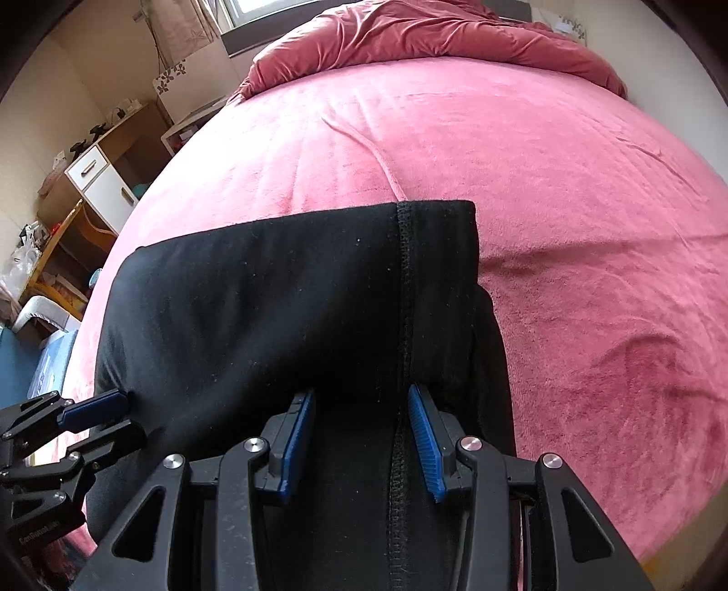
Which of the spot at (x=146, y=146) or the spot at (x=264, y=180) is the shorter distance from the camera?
The spot at (x=264, y=180)

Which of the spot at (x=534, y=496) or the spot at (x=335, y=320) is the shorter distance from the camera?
The spot at (x=534, y=496)

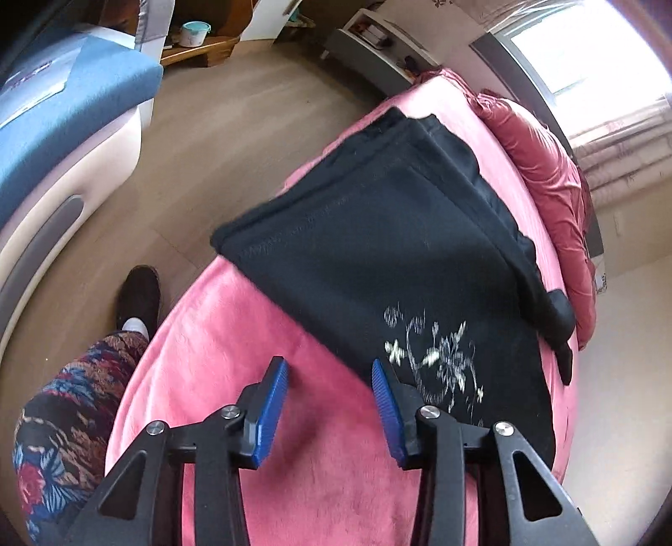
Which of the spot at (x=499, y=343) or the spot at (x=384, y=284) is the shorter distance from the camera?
The spot at (x=384, y=284)

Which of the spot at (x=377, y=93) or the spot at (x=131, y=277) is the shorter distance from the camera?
The spot at (x=131, y=277)

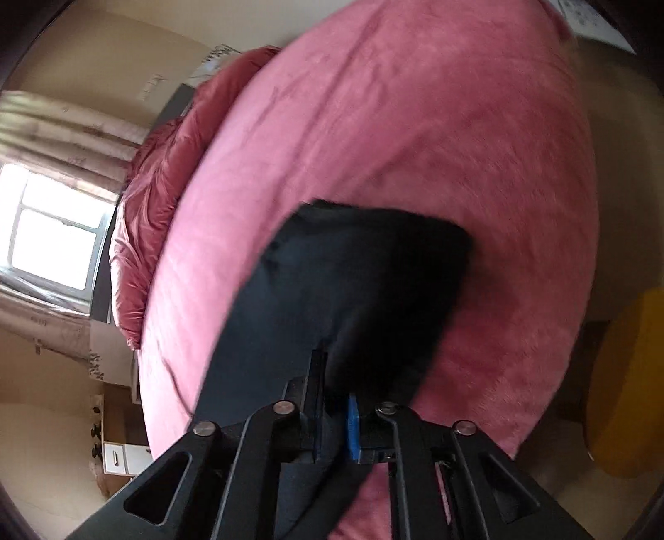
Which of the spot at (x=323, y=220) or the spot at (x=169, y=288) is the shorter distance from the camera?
The spot at (x=323, y=220)

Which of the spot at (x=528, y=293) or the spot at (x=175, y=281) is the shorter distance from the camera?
The spot at (x=528, y=293)

